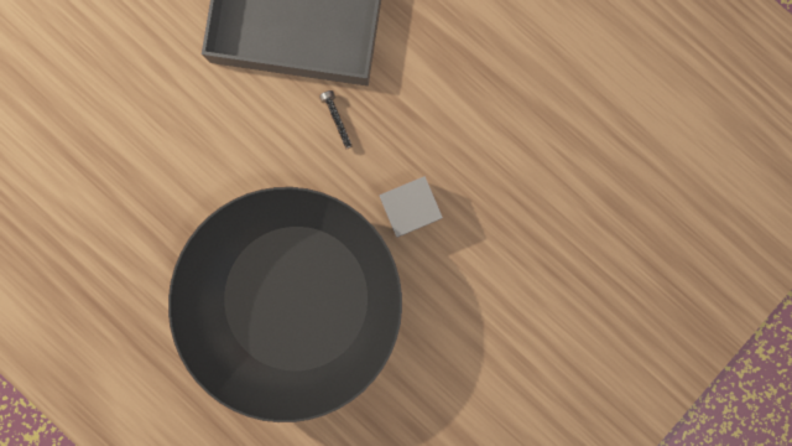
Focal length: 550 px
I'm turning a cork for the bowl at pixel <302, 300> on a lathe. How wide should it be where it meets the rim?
approx. 9.7 centimeters
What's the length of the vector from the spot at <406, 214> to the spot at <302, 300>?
approx. 6.3 centimeters
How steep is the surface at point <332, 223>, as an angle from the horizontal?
approx. 47 deg
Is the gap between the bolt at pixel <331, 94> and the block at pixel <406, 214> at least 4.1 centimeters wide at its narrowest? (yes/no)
no
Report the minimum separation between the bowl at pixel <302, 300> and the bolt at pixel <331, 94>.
approx. 3.1 centimeters
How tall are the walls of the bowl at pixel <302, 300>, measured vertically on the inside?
approx. 2.5 centimeters
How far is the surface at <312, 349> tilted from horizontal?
approx. 0 deg
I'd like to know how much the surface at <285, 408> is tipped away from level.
approx. 66 deg
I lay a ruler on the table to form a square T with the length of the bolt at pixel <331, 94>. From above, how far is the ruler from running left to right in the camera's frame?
approx. 21 deg
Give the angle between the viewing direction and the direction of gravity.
approx. 3 deg
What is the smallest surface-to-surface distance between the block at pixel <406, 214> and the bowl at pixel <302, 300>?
approx. 0.8 centimeters
